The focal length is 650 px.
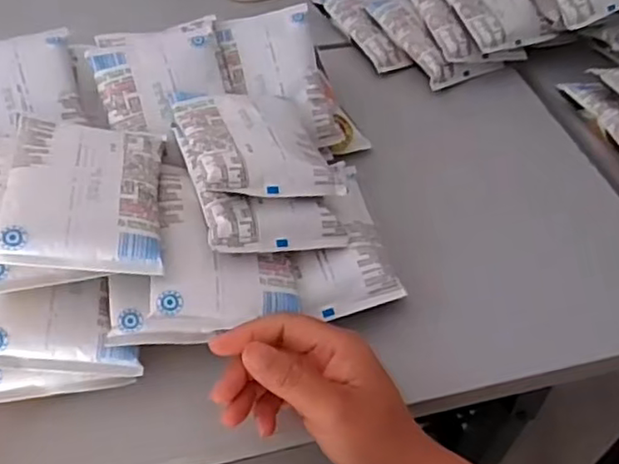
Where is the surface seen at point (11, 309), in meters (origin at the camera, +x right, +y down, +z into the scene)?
(-0.179, 0.047, 0.383)

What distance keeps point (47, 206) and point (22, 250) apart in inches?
1.20

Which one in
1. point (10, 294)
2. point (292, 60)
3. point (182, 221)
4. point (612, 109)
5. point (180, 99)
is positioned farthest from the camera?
point (612, 109)

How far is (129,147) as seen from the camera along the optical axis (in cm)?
43.7

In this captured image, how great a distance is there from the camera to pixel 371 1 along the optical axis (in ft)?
2.225

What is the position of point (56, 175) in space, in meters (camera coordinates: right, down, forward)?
(-0.157, -0.035, 0.397)

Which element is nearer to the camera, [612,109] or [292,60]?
[292,60]

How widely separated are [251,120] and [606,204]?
1.046 ft

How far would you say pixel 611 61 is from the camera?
697 millimetres

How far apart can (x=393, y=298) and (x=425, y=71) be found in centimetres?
29.5

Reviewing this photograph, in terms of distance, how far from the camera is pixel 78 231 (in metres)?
0.376

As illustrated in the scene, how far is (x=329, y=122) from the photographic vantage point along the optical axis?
528 mm

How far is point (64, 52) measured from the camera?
498mm

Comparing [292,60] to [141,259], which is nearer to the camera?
[141,259]

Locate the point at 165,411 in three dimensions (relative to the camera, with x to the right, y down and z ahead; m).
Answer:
(-0.095, 0.119, 0.425)

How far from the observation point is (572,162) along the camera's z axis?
1.967 ft

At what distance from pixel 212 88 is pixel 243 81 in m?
0.042

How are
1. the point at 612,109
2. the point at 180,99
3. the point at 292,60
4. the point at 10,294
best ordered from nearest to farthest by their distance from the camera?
the point at 10,294, the point at 180,99, the point at 292,60, the point at 612,109

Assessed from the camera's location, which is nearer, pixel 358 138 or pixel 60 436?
pixel 60 436

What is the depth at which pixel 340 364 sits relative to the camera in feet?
1.173

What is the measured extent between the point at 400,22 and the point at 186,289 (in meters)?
0.394

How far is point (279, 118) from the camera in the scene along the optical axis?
469 mm

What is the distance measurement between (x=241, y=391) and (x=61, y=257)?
130mm
